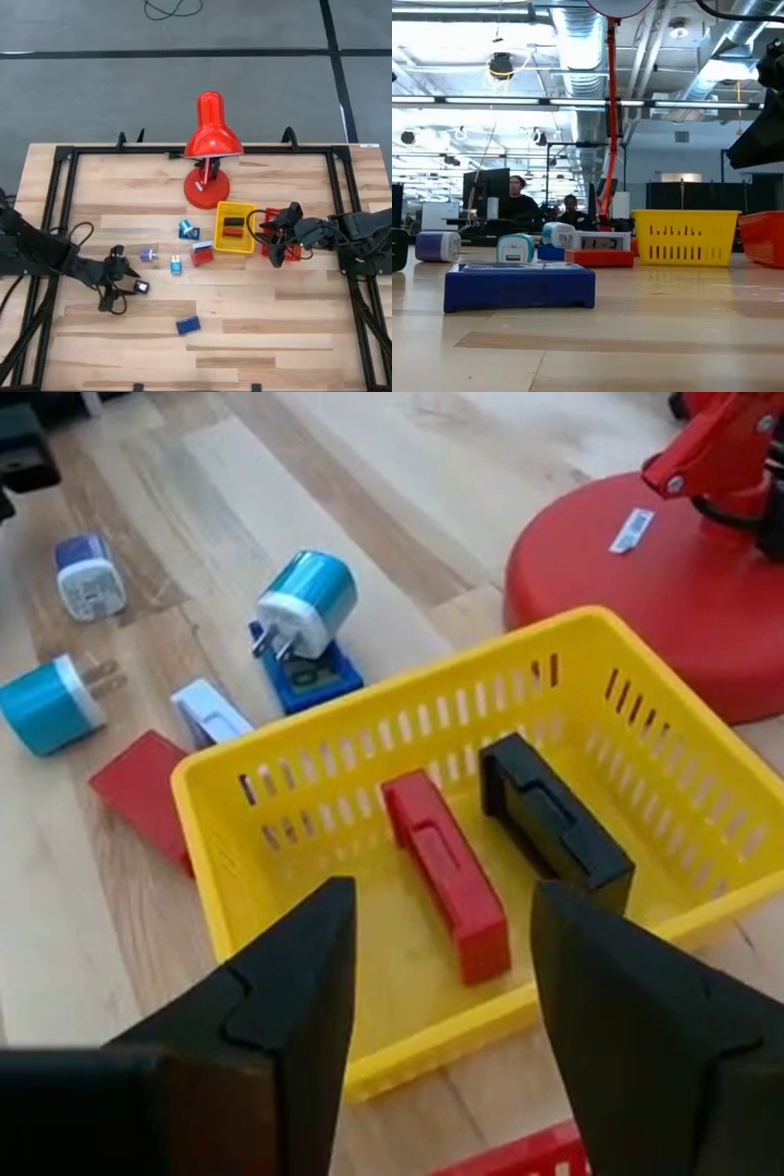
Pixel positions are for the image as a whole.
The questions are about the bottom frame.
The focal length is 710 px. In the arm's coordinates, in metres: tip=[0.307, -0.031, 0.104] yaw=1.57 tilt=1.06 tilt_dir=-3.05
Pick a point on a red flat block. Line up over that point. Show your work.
Red flat block: at (443, 872)
Spot straight below the gripper: (473, 1050)
Gap right in the image ≈ -0.005 m
Gap up in the image ≈ 0.059 m
Image right, in the arm's axes = (cos(yaw), sin(yaw)) = (cos(1.57), sin(1.57)) = (0.001, 1.000)
Image up, in the arm's axes = (-sin(yaw), cos(yaw)) = (-1.000, 0.001)
Move = gap right * image right + gap up * image up = -0.005 * (0.001, 1.000) + 0.059 * (-1.000, 0.001) = (-0.059, -0.005) m
Goal = tip + move = (0.307, -0.031) + (-0.059, -0.005) = (0.248, -0.036) m
Length of the move = sqrt((-0.059)^2 + (-0.005)^2) = 0.059 m
Lined up already (within 0.02 m)? 0.059 >= 0.02, so no
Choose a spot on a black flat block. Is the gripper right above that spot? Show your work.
Black flat block: at (556, 828)
Spot straight below the gripper: (473, 1050)
Gap right in the image ≈ 0.030 m
Gap up in the image ≈ 0.072 m
Image right, in the arm's axes = (cos(yaw), sin(yaw)) = (cos(1.57), sin(1.57)) = (0.001, 1.000)
Image up, in the arm's axes = (-sin(yaw), cos(yaw)) = (-1.000, 0.001)
Move = gap right * image right + gap up * image up = 0.030 * (0.001, 1.000) + 0.072 * (-1.000, 0.001) = (-0.072, 0.030) m
Goal = tip + move = (0.307, -0.031) + (-0.072, 0.030) = (0.235, -0.001) m
Length of the move = sqrt((-0.072)^2 + 0.030^2) = 0.078 m
Lined up (within 0.02 m)? 0.078 >= 0.02, so no
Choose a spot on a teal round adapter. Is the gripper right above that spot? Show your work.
Teal round adapter: at (308, 604)
Spot straight below the gripper: (473, 1050)
Gap right in the image ≈ -0.053 m
Gap up in the image ≈ 0.186 m
Image right, in the arm's axes = (cos(yaw), sin(yaw)) = (cos(1.57), sin(1.57)) = (0.001, 1.000)
Image up, in the arm's axes = (-sin(yaw), cos(yaw)) = (-1.000, 0.001)
Move = gap right * image right + gap up * image up = -0.053 * (0.001, 1.000) + 0.186 * (-1.000, 0.001) = (-0.186, -0.053) m
Goal = tip + move = (0.307, -0.031) + (-0.186, -0.053) = (0.121, -0.084) m
Length of the move = sqrt((-0.186)^2 + (-0.053)^2) = 0.193 m
Lined up (within 0.02 m)? 0.193 >= 0.02, so no
